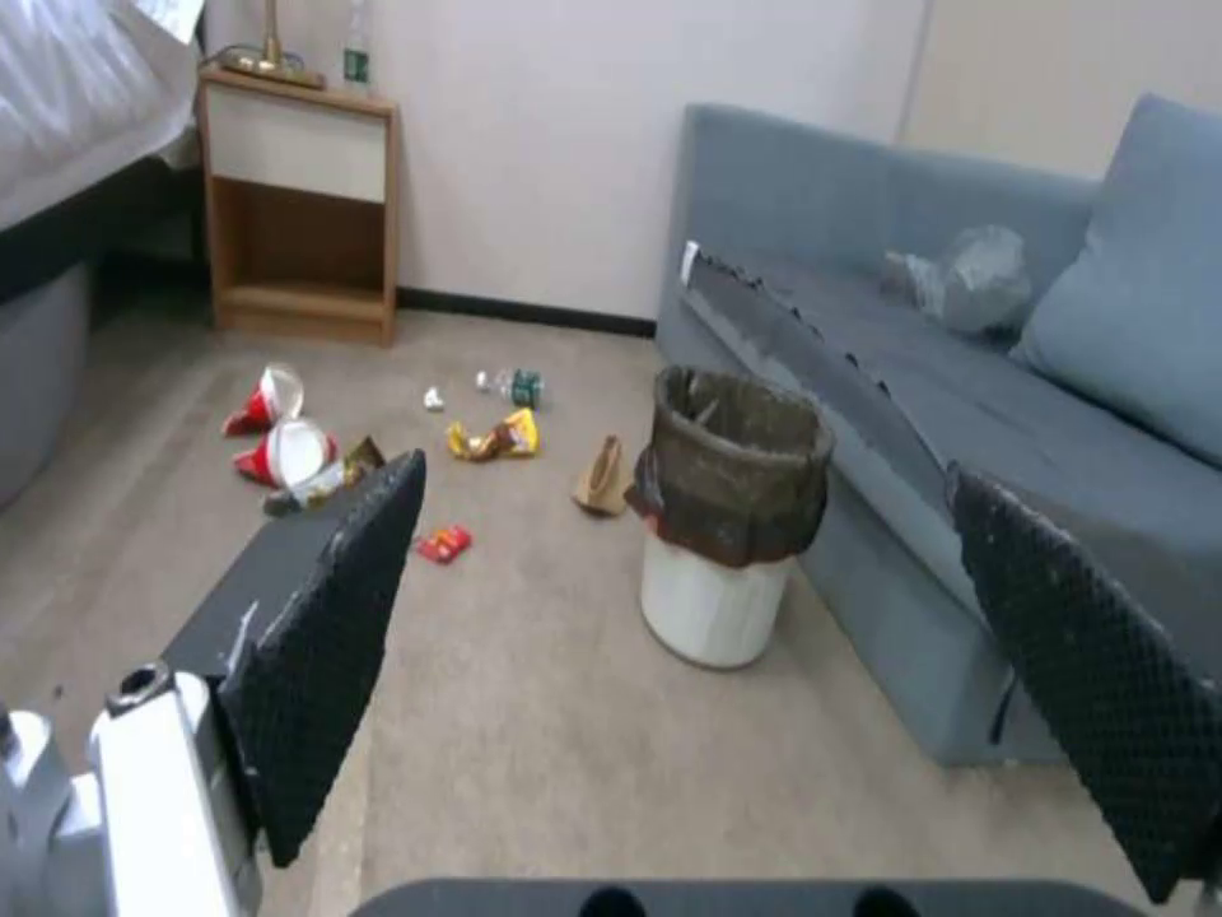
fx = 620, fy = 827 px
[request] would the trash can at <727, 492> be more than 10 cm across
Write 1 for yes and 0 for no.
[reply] 1
